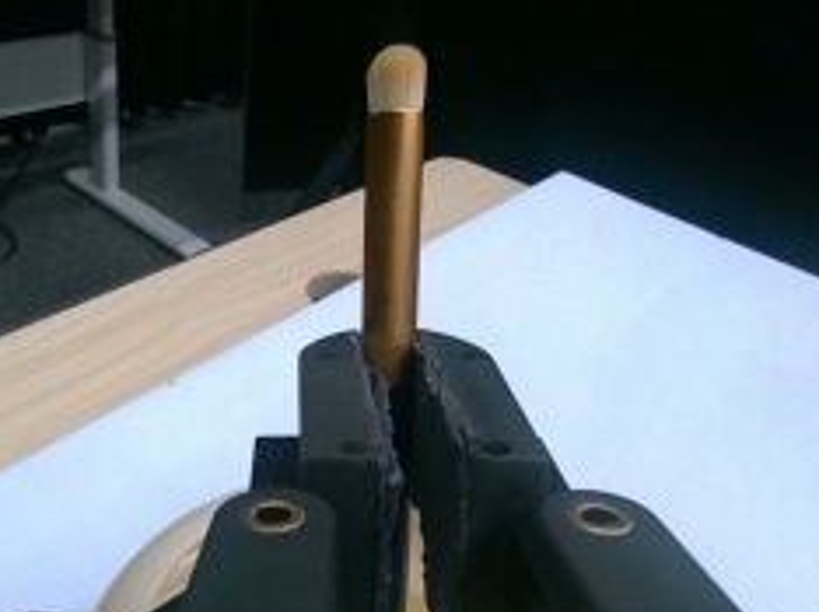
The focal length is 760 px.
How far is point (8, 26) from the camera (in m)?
1.821
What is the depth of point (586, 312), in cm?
44.3
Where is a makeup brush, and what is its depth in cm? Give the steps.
Location: (397, 71)
Endpoints: (385, 379), (398, 47)
Apparent size = √((398 − 385)² + (379 − 47)²) = 332 px
True size ≈ 4.0 cm
Distance = focal length × true size ÷ apparent size = 760 × 4.0 ÷ 332 = 9.2 cm
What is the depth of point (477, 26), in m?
1.284
